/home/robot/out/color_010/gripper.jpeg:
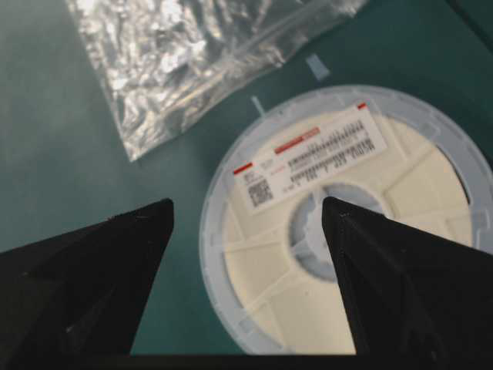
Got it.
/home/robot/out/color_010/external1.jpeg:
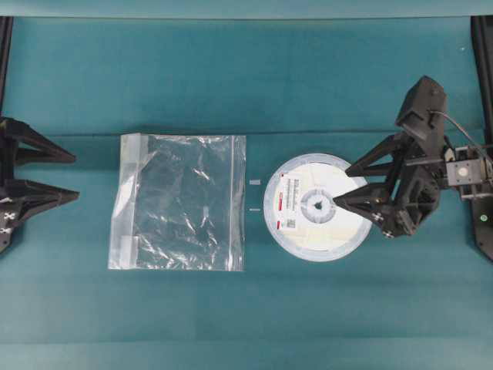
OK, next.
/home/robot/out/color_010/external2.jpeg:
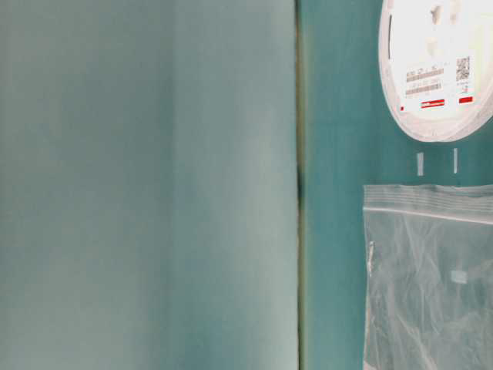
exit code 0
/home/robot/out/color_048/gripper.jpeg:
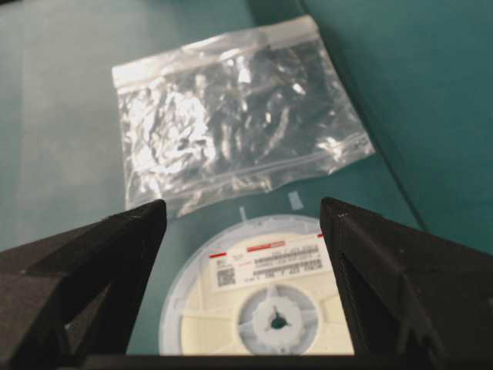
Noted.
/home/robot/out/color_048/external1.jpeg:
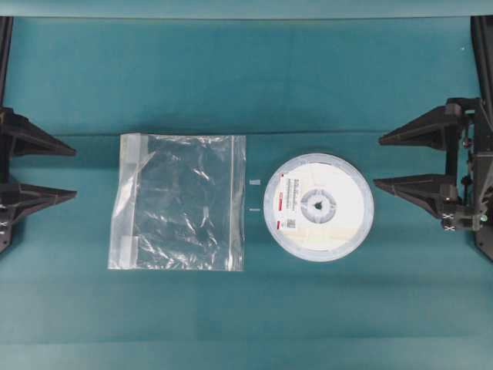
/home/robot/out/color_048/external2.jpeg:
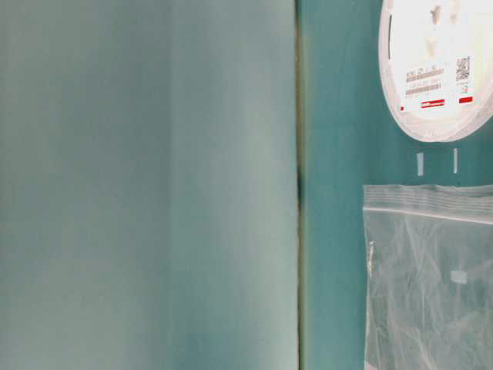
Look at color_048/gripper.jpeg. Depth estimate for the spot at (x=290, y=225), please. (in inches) 15.9 in, roughly.
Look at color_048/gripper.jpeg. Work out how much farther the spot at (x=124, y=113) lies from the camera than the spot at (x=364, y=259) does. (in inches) 15.8 in, approximately.
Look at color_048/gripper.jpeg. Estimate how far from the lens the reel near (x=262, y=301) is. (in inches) I'd say 14.7 in.
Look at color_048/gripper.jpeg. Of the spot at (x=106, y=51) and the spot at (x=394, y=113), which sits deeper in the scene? That's the spot at (x=106, y=51).
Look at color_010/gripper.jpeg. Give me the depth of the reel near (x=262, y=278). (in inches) 11.9 in.
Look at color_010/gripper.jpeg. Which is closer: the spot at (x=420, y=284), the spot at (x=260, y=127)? I'd say the spot at (x=420, y=284).
